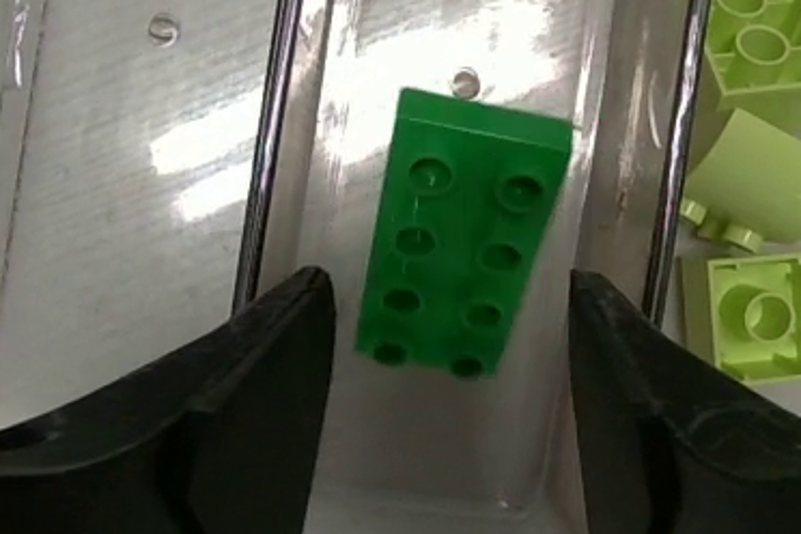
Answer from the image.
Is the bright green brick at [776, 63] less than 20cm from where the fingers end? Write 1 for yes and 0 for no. 1
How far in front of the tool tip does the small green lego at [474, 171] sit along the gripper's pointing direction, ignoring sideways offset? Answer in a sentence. Counting only the direction the gripper points, the small green lego at [474, 171] is ahead of the jaw tips by 0.013m.
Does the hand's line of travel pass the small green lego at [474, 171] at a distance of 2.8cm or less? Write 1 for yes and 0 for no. 1
